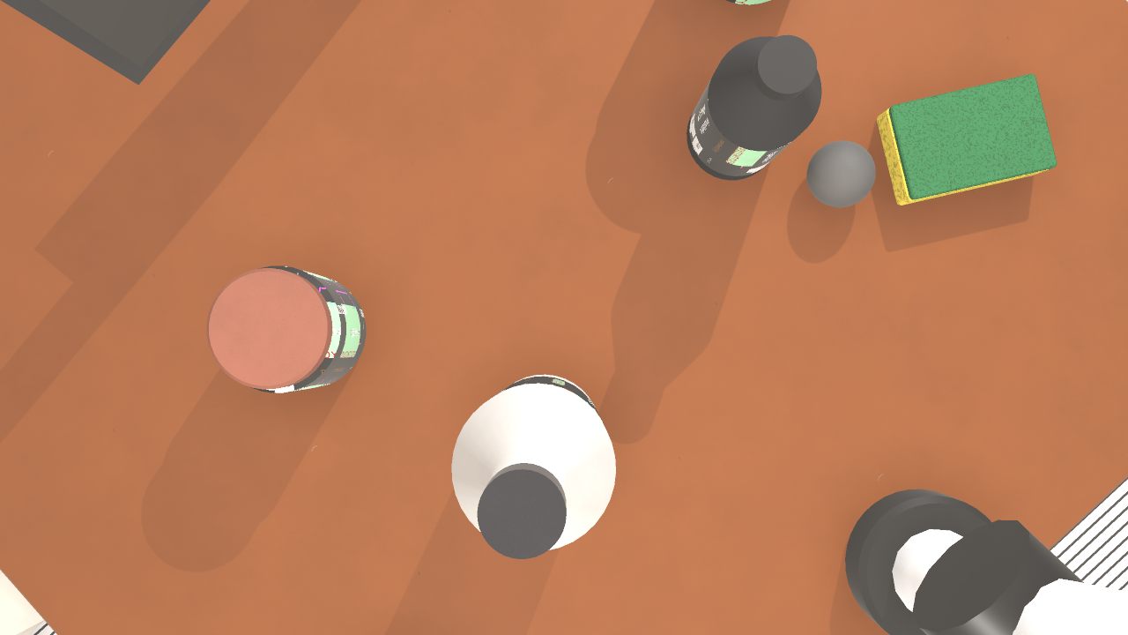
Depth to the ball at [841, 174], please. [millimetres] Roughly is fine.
571 mm

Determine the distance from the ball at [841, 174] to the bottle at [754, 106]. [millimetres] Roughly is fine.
114 mm

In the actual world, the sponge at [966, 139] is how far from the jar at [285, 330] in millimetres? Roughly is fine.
437 mm

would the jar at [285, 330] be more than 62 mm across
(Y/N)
Y

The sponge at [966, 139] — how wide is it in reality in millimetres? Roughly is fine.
63 mm

